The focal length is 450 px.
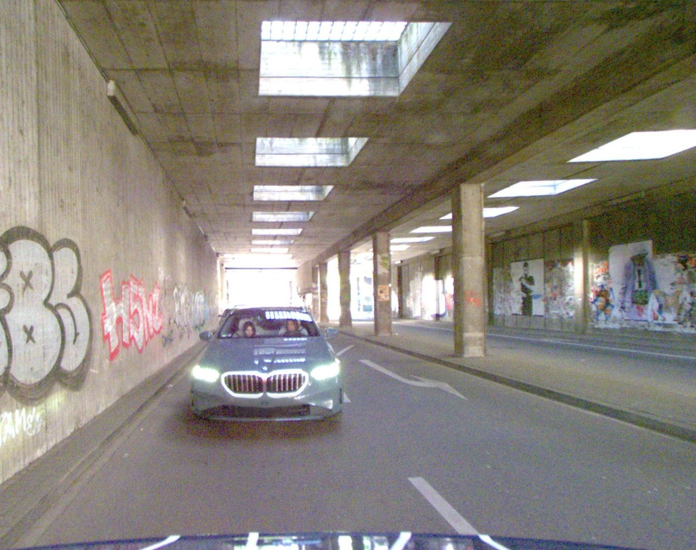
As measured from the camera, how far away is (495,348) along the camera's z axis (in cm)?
1598

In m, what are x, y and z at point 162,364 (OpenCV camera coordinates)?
(-4.44, 2.11, 9.81)

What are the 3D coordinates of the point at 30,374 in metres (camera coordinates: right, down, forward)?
(-3.06, 0.95, 3.73)

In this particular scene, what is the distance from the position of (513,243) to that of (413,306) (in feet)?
47.5

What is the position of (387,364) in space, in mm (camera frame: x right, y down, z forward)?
(862, 2302, 11829)

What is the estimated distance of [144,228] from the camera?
28.1 ft

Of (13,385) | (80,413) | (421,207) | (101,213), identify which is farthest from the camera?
(421,207)

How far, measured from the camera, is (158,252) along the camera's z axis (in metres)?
10.0

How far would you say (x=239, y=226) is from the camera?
18876 millimetres

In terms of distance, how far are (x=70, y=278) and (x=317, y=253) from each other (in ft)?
86.1

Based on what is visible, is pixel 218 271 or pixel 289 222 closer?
pixel 289 222

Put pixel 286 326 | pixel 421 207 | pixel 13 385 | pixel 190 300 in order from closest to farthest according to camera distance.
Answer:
1. pixel 13 385
2. pixel 286 326
3. pixel 421 207
4. pixel 190 300

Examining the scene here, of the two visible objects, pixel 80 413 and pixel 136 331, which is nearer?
pixel 80 413

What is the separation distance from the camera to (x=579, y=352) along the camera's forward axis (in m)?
14.8

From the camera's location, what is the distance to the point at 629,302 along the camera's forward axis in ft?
59.9

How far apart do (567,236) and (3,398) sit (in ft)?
71.6

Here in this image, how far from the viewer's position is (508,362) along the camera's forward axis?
37.4 feet

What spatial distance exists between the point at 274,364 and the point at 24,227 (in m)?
3.07

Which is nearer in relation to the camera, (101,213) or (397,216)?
(101,213)

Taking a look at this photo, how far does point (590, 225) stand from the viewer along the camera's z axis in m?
20.1

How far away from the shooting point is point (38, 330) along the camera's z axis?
390cm

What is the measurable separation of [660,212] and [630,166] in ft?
16.3

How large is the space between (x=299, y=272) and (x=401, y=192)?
3097 cm
